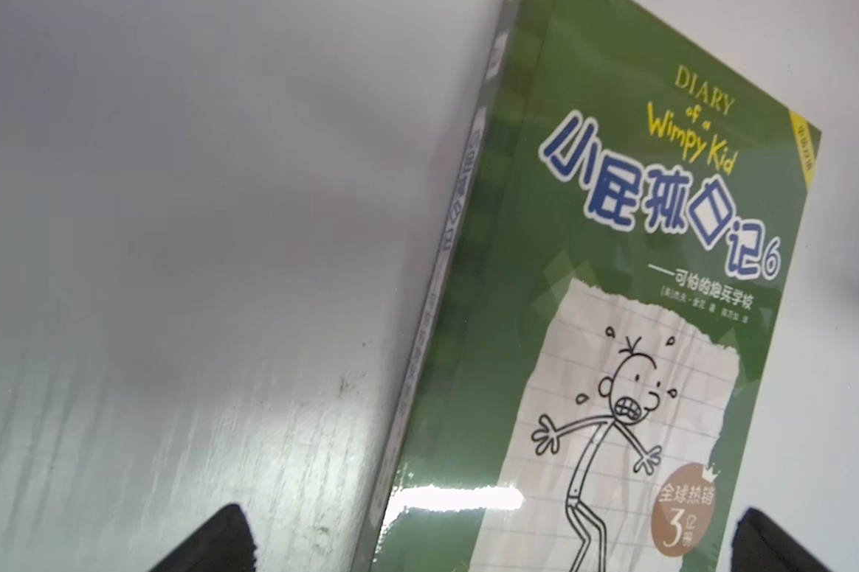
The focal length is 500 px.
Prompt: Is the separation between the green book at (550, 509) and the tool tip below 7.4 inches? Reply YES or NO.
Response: YES

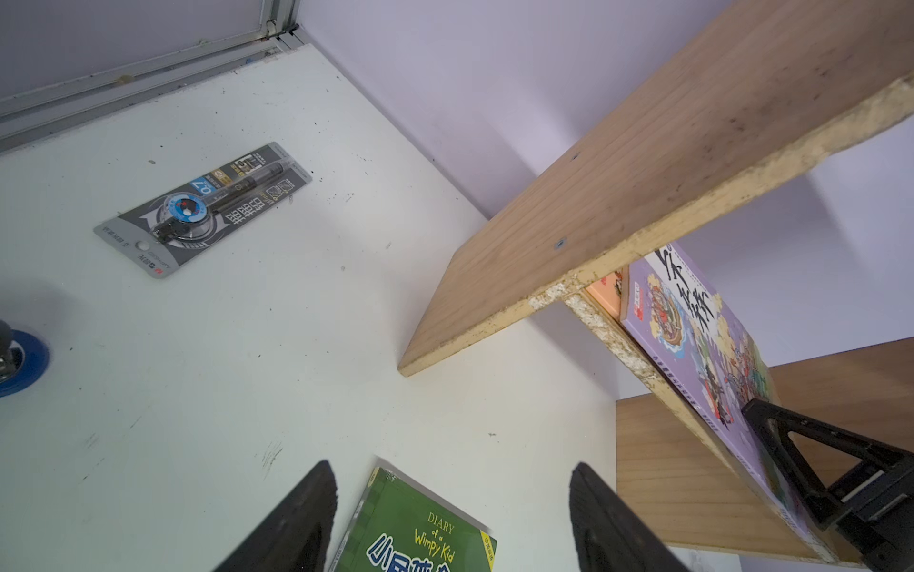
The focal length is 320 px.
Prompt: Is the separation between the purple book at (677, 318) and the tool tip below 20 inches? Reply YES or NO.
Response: YES

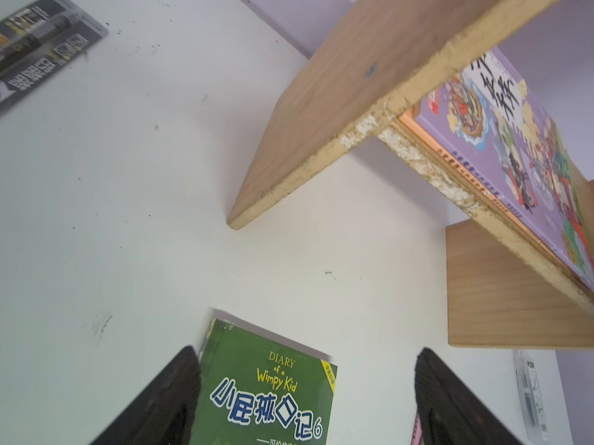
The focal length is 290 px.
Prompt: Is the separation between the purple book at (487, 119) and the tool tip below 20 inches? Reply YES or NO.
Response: YES

